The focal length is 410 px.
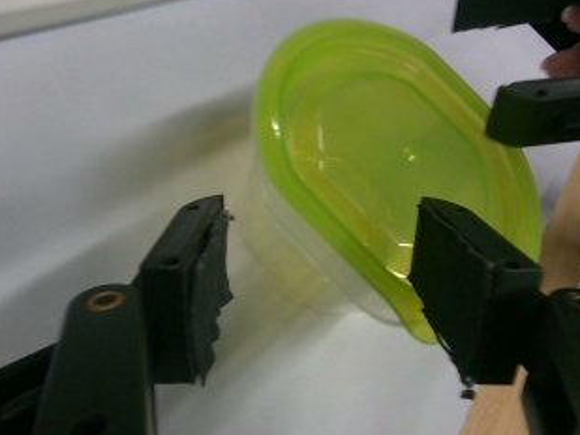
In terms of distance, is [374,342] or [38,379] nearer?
[38,379]

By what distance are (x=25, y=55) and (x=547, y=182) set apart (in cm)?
31.6

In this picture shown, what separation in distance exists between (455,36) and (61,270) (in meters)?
0.338

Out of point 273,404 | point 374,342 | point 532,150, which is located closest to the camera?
point 273,404

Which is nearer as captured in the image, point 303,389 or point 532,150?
point 303,389

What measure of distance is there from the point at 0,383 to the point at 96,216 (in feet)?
0.276

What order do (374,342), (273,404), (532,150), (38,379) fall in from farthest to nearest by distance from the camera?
(532,150) > (374,342) > (273,404) > (38,379)

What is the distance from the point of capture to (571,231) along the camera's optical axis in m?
0.291

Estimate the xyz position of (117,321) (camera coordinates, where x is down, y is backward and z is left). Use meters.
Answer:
(0.016, -0.064, 0.027)

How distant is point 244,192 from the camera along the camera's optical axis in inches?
6.66

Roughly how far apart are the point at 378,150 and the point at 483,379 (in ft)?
0.294

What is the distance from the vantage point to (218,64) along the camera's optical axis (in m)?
0.196

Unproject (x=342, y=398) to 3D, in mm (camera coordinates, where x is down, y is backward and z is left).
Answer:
(66, -148, -19)

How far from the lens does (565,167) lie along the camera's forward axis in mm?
315

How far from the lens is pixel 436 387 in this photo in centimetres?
16.9

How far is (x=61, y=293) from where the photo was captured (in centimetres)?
12.2

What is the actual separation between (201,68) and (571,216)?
0.917 ft

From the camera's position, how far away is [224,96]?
0.188 metres

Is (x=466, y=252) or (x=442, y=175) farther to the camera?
(x=442, y=175)

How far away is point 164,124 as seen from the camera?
0.166 meters

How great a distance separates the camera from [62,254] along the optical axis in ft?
0.417

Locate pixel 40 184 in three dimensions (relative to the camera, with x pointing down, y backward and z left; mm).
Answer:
(-11, -133, 83)
